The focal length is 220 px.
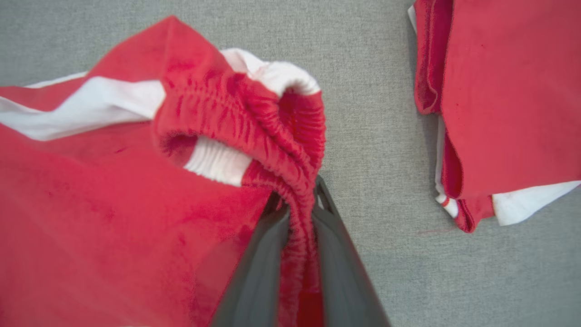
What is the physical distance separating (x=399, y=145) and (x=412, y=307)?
12.0 centimetres

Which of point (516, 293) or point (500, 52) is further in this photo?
point (516, 293)

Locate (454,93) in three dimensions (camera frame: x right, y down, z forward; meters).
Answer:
(0.102, -0.043, 0.136)

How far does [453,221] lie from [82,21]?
0.314 meters

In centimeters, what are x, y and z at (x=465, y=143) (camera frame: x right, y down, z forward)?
(10.6, -1.2, 13.2)

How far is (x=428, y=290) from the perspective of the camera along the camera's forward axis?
161 millimetres

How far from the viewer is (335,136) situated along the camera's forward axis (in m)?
0.157

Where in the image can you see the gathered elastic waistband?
(273, 131)

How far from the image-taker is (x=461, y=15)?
0.408 ft

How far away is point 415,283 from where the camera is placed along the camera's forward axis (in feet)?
0.525

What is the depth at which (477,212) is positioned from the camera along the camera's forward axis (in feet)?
0.504

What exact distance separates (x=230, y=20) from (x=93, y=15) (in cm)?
10.5

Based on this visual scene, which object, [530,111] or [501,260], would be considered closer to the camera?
[530,111]

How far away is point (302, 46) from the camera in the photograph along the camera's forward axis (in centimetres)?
16.1

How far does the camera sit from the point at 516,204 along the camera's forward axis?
147mm

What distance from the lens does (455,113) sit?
0.449ft

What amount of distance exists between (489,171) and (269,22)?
0.179 m
